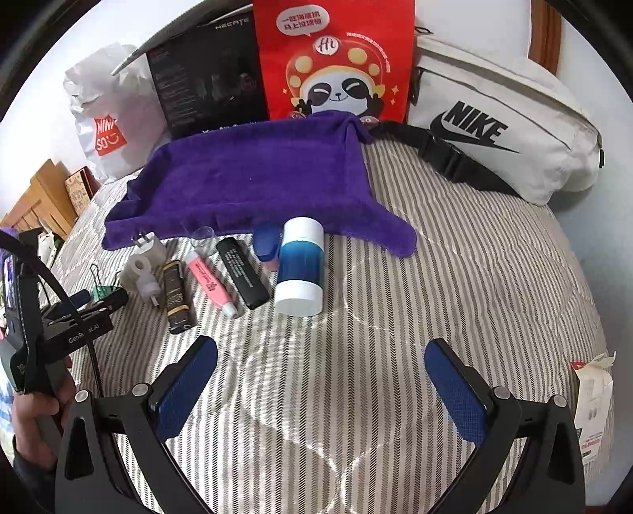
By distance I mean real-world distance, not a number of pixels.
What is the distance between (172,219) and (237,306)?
121 millimetres

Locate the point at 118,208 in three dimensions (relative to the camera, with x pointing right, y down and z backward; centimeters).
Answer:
(-28.1, -8.2, -24.3)

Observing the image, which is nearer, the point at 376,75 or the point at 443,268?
the point at 443,268

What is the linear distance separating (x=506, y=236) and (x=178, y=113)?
1.829 feet

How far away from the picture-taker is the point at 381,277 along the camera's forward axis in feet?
0.67

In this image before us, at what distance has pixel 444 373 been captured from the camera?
8.4 cm

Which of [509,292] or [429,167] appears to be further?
[429,167]

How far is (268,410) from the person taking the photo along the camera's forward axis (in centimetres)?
14.6

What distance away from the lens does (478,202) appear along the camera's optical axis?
0.26 metres

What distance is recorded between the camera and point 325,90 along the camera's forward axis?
0.978 feet

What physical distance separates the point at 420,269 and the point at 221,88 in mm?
412

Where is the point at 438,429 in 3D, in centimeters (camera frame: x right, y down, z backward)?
(8.3, 11.4, -13.0)

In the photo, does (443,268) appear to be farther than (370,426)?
Yes

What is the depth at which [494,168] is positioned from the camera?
0.857 ft

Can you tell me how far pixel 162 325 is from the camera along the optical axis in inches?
7.34

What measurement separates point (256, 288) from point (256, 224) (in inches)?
2.63

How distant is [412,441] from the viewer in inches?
5.02

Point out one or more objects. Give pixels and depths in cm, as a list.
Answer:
- red panda bag (336, 59): 25.7 cm
- black stick (243, 273): 20.1 cm
- pink tube (212, 283): 19.7 cm
- blue-white bottle (302, 265): 17.8 cm
- white Nike bag (503, 123): 21.3 cm
